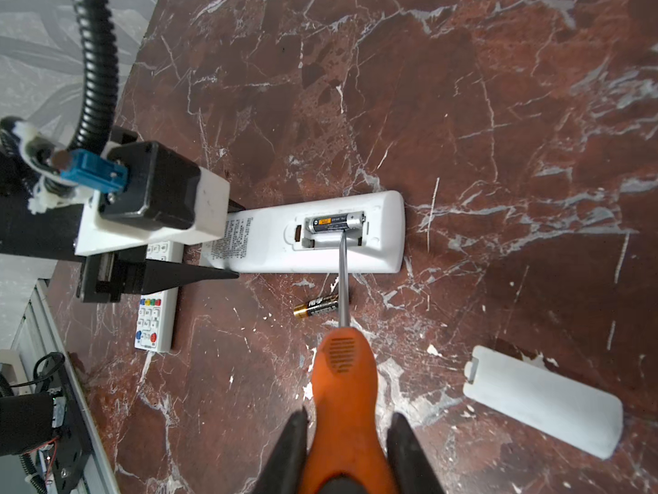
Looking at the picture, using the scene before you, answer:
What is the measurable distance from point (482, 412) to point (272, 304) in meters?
0.165

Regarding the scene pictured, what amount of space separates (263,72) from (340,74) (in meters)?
0.109

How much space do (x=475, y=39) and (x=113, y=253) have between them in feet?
0.858

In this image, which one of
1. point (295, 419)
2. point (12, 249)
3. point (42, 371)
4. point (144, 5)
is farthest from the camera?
point (144, 5)

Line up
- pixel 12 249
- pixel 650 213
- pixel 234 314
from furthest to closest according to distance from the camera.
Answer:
pixel 234 314 → pixel 12 249 → pixel 650 213

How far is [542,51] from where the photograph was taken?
0.172m

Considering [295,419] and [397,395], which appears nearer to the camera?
[295,419]

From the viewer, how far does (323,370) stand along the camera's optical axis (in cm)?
8.8

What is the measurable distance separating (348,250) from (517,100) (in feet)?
0.426

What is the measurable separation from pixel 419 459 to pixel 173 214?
12.6 cm

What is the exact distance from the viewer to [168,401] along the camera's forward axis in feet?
1.019

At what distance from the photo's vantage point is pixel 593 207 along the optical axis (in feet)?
0.472

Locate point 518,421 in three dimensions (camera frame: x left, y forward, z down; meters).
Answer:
(-0.093, 0.145, 0.080)

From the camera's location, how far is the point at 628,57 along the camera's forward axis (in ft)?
0.484

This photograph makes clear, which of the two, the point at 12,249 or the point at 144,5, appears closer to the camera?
the point at 12,249

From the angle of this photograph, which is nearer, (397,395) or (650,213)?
(650,213)

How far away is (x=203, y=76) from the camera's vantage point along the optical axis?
0.403 m

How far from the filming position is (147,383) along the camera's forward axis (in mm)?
338

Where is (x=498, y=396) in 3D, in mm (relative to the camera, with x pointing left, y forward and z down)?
(-82, 144, 68)

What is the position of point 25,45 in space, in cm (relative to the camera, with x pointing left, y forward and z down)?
(48.4, 52.1, -30.3)

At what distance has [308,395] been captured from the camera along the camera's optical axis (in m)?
0.217

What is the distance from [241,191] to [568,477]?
302mm

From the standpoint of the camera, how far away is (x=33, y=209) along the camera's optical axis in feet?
0.525
